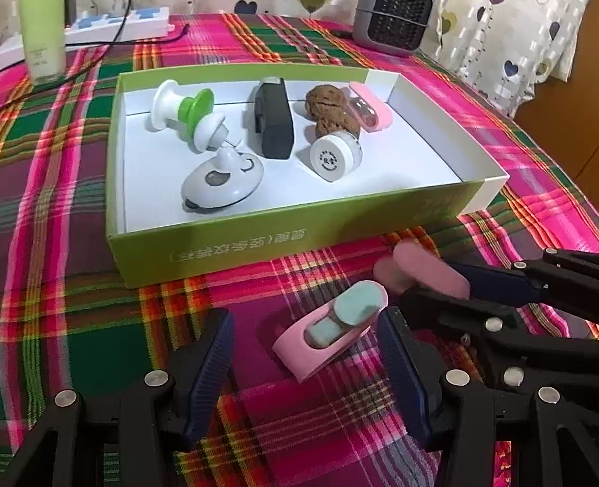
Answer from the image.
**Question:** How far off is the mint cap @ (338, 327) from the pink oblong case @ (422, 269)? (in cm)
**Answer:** 5.2 cm

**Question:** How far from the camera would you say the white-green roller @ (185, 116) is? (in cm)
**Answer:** 17.6 cm

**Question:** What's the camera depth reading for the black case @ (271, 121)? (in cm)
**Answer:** 18.0 cm

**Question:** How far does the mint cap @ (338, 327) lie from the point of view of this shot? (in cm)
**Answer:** 11.8 cm

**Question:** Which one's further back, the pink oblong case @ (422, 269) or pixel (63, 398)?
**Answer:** the pink oblong case @ (422, 269)

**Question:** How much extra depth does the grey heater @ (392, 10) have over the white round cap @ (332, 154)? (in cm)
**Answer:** 18.0 cm

